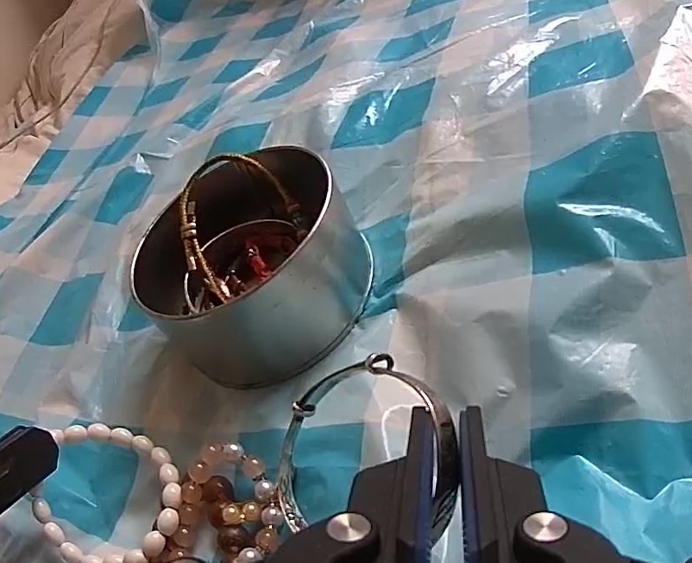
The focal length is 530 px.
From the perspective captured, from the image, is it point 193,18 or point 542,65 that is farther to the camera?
point 193,18

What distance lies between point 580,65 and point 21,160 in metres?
0.609

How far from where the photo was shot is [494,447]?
0.147 meters

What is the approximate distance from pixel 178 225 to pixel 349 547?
7.95 inches

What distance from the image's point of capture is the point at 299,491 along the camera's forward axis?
161mm

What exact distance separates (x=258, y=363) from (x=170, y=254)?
75 mm

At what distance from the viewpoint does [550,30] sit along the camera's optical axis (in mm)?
282

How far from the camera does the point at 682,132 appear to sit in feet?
0.543

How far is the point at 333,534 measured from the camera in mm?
77

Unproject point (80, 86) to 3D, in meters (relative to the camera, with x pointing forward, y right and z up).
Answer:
(0.636, -0.378, 0.264)

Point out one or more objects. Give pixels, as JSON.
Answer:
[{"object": "silver bangle", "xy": [349, 408]}]

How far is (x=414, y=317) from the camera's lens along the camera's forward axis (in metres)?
0.197

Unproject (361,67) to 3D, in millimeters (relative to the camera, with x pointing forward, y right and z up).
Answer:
(360, 7, 152)

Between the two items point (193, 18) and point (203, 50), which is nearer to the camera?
point (203, 50)

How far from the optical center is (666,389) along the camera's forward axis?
13.1 centimetres

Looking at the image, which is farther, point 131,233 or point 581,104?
point 131,233

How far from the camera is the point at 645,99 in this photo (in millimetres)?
183

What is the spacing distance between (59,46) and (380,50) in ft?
2.139
